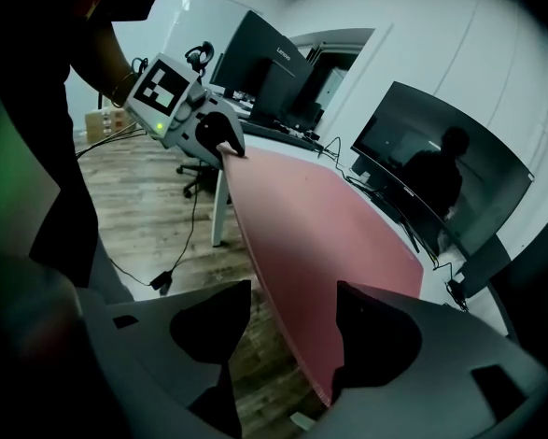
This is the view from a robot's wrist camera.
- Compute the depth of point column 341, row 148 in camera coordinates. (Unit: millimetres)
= 762
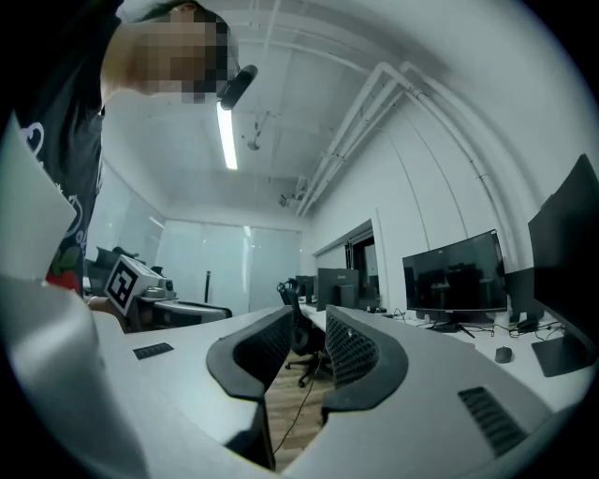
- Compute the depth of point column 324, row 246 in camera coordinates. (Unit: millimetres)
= 2784
